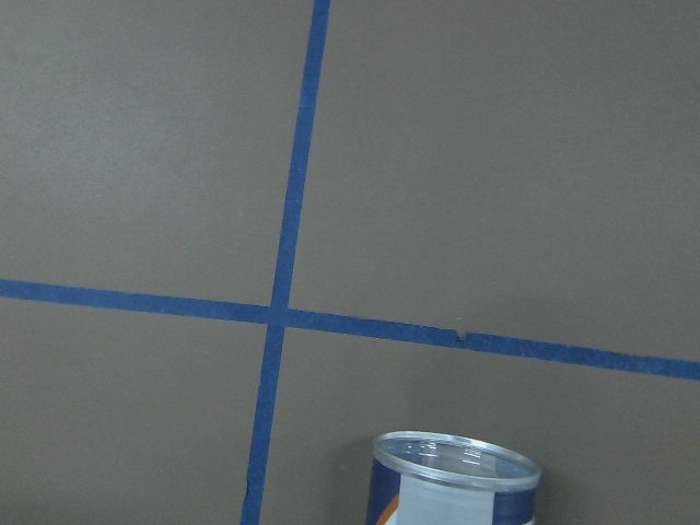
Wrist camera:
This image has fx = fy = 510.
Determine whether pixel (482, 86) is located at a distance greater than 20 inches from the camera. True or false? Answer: false
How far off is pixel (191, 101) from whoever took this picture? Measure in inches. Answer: about 11.8 inches
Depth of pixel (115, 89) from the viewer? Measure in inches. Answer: about 11.9 inches
